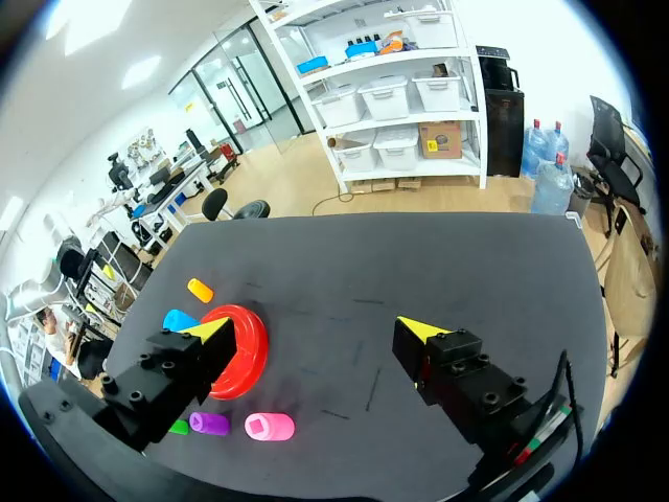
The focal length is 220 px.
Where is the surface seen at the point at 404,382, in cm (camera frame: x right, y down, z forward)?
(9.2, 15.6, 20.2)

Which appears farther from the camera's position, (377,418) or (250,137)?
(250,137)

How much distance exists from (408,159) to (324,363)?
4.566 ft

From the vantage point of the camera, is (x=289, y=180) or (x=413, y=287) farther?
(x=289, y=180)

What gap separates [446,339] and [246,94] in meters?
4.405

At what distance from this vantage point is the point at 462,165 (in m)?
1.214

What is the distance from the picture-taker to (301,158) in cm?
266.1

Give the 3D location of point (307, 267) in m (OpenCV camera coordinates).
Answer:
(-0.025, 0.040, 0.383)

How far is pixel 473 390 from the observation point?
4.3 cm

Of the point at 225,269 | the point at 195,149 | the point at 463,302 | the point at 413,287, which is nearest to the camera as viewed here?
the point at 463,302

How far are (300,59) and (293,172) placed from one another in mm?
1314

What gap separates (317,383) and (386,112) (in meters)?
1.334

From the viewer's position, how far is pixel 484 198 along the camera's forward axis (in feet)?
3.852

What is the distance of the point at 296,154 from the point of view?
2856mm

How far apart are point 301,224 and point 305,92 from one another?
3.894 ft

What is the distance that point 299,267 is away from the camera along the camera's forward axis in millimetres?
391

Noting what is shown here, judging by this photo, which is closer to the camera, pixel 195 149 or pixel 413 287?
pixel 413 287

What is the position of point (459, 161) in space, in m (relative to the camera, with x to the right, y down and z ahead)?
(0.958, -0.579, 1.251)

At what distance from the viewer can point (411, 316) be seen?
0.254 m

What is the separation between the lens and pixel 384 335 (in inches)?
9.94

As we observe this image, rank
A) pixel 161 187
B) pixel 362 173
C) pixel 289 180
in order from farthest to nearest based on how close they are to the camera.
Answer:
1. pixel 289 180
2. pixel 161 187
3. pixel 362 173

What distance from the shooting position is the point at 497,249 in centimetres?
25.2

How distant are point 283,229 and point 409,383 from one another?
0.389m
